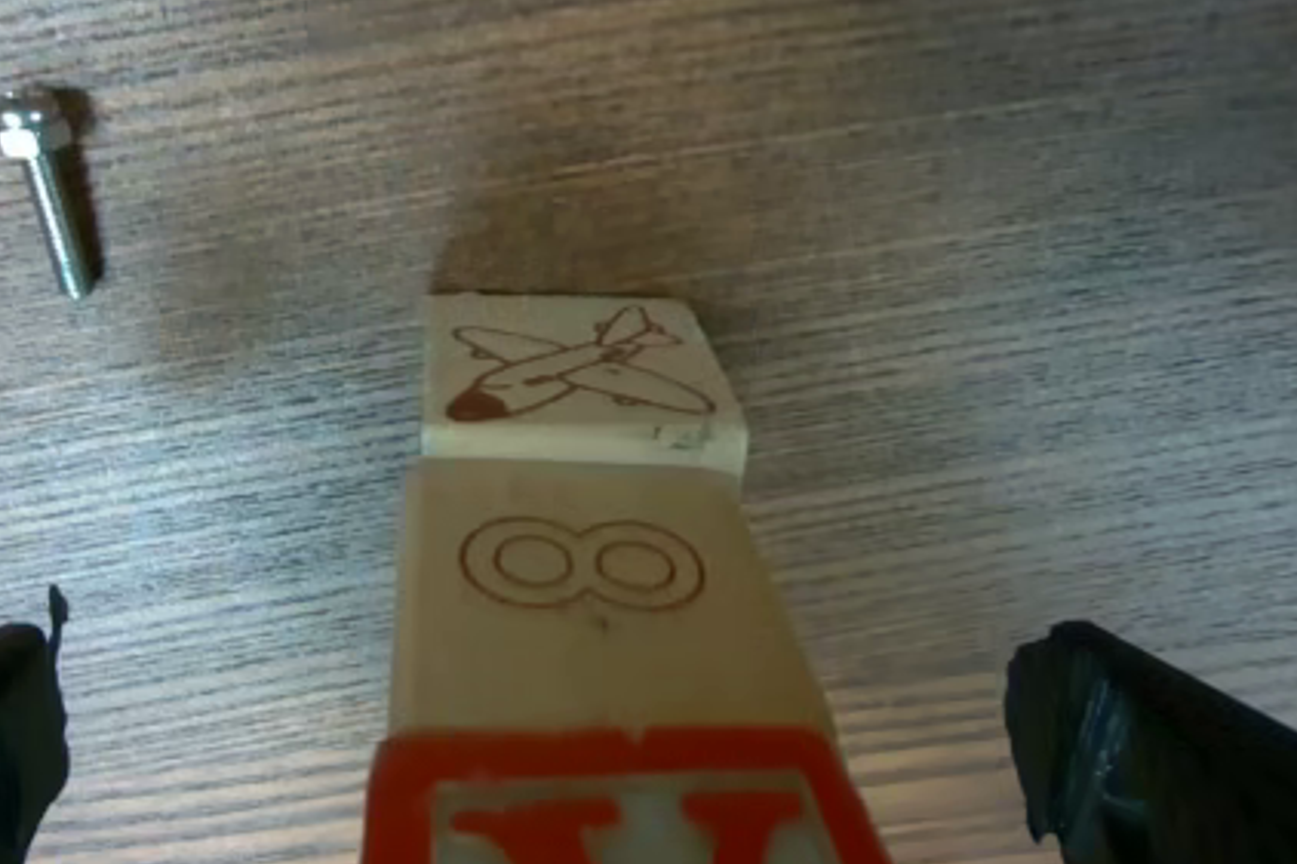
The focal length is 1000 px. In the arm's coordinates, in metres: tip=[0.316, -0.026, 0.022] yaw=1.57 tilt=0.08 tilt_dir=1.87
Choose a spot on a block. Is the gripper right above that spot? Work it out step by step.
Block: pixel (570, 379)
Where the gripper would land: (527, 470)
Offset right in the image ≈ 0.003 m
Offset up in the image ≈ 0.025 m
Image right, in the arm's axes = (cos(yaw), sin(yaw)) = (cos(1.57), sin(1.57)) = (0.001, 1.000)
Image up, in the arm's axes = (-sin(yaw), cos(yaw)) = (-1.000, 0.001)
Move = offset right * image right + offset up * image up = 0.003 * (0.001, 1.000) + 0.025 * (-1.000, 0.001) = (-0.025, 0.003) m
Goal = tip + move = (0.316, -0.026) + (-0.025, 0.003) = (0.291, -0.023) m
Length of the move = sqrt((-0.025)^2 + 0.003^2) = 0.025 m
Lined up (within 0.02 m)? 0.025 >= 0.02, so no
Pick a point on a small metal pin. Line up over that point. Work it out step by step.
Small metal pin: pixel (32, 124)
Where the gripper would land: (527, 470)
Offset right in the image ≈ -0.049 m
Offset up in the image ≈ 0.047 m
Image right, in the arm's axes = (cos(yaw), sin(yaw)) = (cos(1.57), sin(1.57)) = (0.001, 1.000)
Image up, in the arm's axes = (-sin(yaw), cos(yaw)) = (-1.000, 0.001)
Move = offset right * image right + offset up * image up = -0.049 * (0.001, 1.000) + 0.047 * (-1.000, 0.001) = (-0.047, -0.049) m
Goal = tip + move = (0.316, -0.026) + (-0.047, -0.049) = (0.269, -0.075) m
Length of the move = sqrt((-0.047)^2 + (-0.049)^2) = 0.068 m
Lined up already (within 0.02 m)? 0.068 >= 0.02, so no
